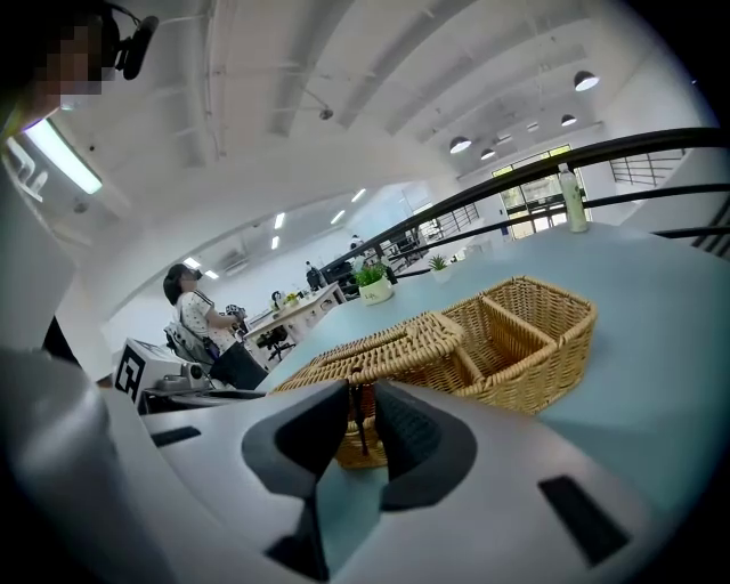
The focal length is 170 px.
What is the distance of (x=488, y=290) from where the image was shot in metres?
0.195

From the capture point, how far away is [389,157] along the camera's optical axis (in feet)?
11.725

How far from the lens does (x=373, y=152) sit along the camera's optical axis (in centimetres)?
332.0

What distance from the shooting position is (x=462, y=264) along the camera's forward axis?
576 millimetres

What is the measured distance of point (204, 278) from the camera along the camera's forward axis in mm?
4103

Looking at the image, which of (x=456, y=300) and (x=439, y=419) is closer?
(x=439, y=419)

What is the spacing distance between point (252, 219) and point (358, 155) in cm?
260.2

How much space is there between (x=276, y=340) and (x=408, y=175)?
4875 millimetres

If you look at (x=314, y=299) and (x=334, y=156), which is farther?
(x=334, y=156)

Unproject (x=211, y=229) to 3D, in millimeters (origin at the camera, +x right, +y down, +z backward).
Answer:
(-2090, -871, -1798)

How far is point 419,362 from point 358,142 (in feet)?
14.856

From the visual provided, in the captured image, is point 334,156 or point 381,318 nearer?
point 381,318

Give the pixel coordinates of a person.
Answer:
(199, 314)

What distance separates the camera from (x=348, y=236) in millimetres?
5754

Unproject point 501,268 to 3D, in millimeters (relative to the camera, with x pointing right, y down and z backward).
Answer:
(369, -69, -396)

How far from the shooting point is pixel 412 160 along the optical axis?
3.996 metres

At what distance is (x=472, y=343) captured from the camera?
0.699 ft

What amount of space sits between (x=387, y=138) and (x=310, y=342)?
5.103 meters
